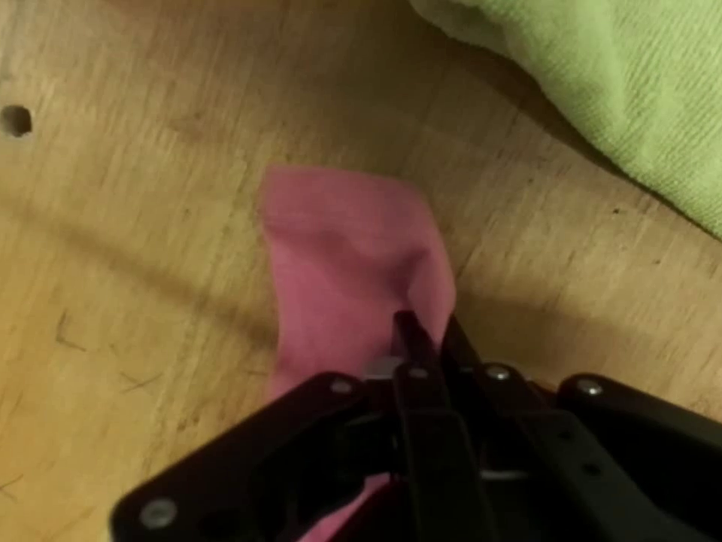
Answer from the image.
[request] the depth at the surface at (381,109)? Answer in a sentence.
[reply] I'd estimate 6.4in.
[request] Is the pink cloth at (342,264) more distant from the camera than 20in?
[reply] Nope.
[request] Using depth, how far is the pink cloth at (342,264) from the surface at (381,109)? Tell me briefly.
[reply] 1.8in or so.
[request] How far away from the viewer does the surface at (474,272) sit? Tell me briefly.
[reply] Roughly 6.9in from the viewpoint.
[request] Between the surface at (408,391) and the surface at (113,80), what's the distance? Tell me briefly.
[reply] 4.8in
